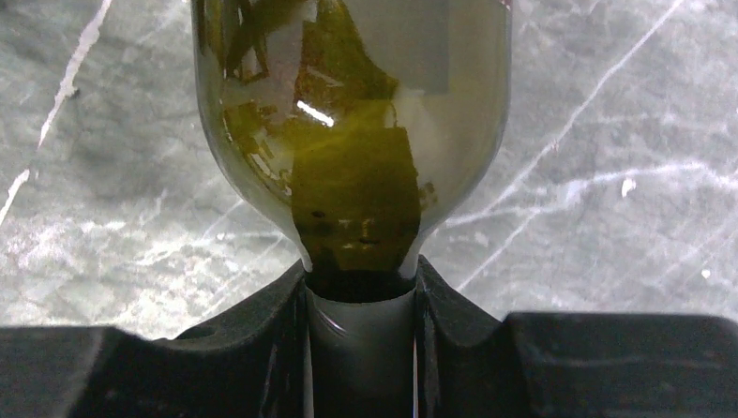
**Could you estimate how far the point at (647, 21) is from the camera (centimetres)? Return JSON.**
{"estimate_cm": 20.2}

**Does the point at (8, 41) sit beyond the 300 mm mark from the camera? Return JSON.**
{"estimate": false}

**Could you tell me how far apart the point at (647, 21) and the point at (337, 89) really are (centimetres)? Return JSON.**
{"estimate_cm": 20.4}

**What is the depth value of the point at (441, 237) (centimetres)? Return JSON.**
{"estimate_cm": 20.6}

